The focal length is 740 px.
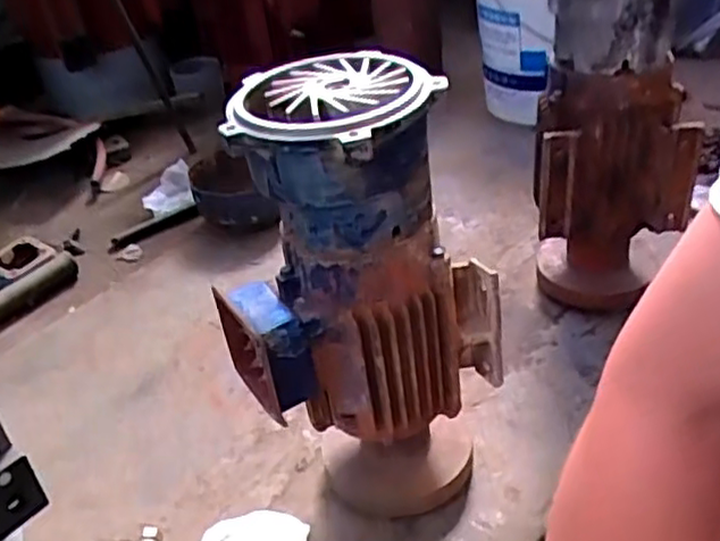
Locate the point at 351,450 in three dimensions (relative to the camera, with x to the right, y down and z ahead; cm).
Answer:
(-0.9, 19.4, 80.1)

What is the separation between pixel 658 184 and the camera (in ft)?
2.867

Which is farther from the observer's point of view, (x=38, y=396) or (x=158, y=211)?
(x=158, y=211)

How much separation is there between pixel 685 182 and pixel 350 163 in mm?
520

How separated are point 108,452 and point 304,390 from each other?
0.378 metres

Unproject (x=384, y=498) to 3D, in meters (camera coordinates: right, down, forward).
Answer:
(0.025, 0.237, 0.774)

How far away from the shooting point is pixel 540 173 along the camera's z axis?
871 mm

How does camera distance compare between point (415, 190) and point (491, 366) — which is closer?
point (415, 190)

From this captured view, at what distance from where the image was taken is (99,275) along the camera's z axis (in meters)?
1.372

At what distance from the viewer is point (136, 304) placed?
1.238m

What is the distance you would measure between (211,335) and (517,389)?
46.0 centimetres

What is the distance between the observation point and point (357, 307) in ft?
2.080

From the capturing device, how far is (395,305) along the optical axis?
2.126ft

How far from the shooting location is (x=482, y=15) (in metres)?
1.315

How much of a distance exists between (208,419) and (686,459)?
0.678 metres

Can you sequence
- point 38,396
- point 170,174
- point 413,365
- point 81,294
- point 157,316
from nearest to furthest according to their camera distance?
1. point 413,365
2. point 38,396
3. point 157,316
4. point 81,294
5. point 170,174

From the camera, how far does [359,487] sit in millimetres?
786

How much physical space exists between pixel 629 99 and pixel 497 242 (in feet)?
1.356

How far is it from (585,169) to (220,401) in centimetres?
54.2

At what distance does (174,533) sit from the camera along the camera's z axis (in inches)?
31.57

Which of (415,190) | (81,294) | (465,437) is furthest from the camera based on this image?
(81,294)

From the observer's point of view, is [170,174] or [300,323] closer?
[300,323]

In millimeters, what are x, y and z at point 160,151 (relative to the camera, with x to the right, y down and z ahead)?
(-516, -307, 1927)
